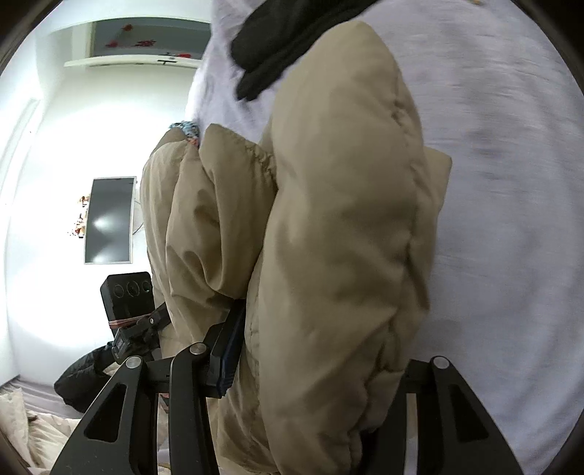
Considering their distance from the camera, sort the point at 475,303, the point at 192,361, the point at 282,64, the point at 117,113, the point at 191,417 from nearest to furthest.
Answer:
the point at 191,417, the point at 192,361, the point at 475,303, the point at 282,64, the point at 117,113

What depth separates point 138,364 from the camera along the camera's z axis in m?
0.066

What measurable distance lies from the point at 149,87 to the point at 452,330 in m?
2.831

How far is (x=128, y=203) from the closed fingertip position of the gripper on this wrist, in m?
1.982

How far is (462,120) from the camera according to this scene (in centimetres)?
12.5

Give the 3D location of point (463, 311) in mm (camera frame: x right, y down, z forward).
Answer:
(124, 41, 121)

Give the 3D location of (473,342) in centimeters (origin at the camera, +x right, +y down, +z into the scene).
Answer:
(13.0, 6.3, 10.9)

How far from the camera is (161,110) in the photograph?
1.732m

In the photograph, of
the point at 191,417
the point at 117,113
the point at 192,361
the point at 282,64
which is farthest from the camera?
the point at 117,113

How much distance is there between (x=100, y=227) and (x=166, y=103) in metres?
1.424

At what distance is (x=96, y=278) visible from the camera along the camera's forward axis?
53.57 inches

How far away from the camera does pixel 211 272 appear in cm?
10.3

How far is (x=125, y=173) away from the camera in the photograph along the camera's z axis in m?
1.556

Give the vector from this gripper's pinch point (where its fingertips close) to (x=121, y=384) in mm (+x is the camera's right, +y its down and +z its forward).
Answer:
(-60, 10, -75)

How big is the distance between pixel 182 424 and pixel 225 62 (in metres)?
0.970

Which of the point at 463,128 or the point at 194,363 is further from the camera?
the point at 463,128

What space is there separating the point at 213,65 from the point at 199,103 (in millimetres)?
228

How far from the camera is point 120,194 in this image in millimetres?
1492

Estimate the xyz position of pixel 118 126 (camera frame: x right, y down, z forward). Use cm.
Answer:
(-163.2, -121.6, 148.8)

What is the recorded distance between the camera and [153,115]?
66.40 inches

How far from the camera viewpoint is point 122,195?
150.7 centimetres

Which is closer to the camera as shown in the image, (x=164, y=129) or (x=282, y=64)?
(x=282, y=64)

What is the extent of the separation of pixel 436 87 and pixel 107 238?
6.701 ft

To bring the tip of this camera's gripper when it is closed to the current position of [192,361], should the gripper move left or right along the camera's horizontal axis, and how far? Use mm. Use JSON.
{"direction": "left", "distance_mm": 36}

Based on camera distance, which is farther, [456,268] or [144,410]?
[456,268]

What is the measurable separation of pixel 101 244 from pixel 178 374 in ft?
6.449

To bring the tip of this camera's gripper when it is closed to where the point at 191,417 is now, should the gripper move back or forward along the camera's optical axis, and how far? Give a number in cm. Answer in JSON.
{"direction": "back", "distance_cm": 8.2}
